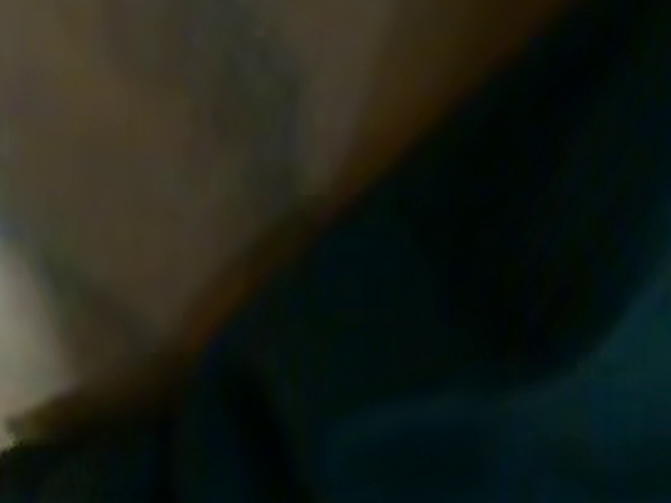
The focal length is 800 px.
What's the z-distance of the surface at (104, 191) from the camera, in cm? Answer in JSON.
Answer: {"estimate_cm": 7.5}
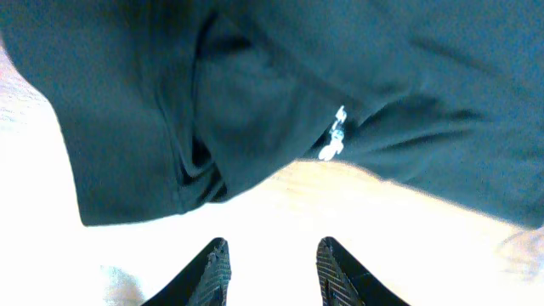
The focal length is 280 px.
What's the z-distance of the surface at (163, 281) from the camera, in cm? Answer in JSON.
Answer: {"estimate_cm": 23.0}
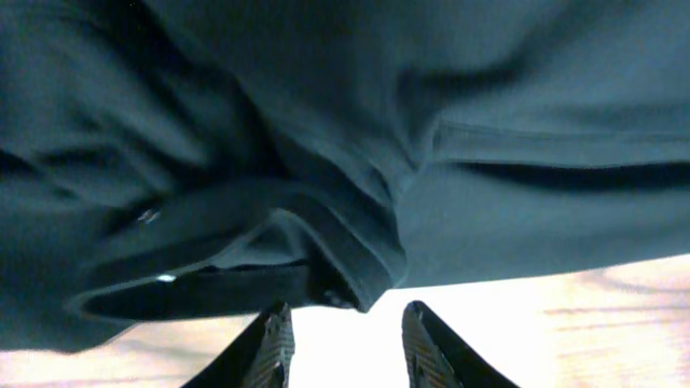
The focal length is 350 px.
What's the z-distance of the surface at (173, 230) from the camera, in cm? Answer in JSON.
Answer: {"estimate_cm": 15.4}
